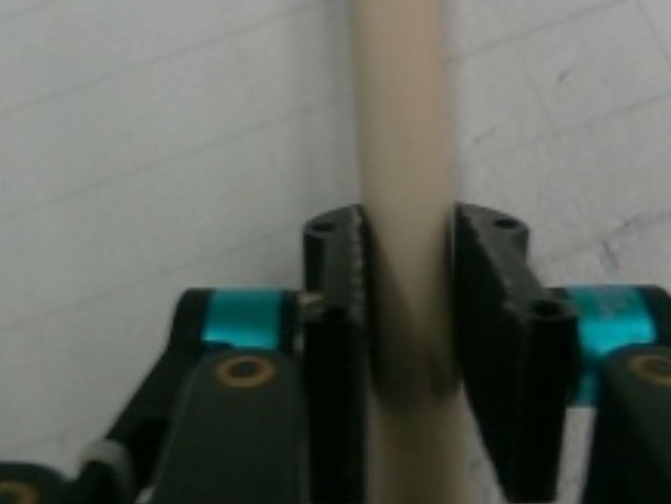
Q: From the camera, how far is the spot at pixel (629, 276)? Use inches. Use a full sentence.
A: The estimated depth of the spot at pixel (629, 276) from the camera is 4.2 in.
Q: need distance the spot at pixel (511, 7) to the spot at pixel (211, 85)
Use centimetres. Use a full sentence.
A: A string stretched from the spot at pixel (511, 7) to the spot at pixel (211, 85) would measure 5.5 cm.
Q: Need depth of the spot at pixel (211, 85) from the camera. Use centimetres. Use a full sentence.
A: The camera is separated from the spot at pixel (211, 85) by 11.9 cm.
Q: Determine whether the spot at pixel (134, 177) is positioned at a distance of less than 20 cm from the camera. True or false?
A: True
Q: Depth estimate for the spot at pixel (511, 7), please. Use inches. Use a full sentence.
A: The spot at pixel (511, 7) is at a depth of 4.6 in.
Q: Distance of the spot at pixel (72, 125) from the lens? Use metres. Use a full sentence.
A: From the viewpoint of this photo, the spot at pixel (72, 125) is 0.120 m away.
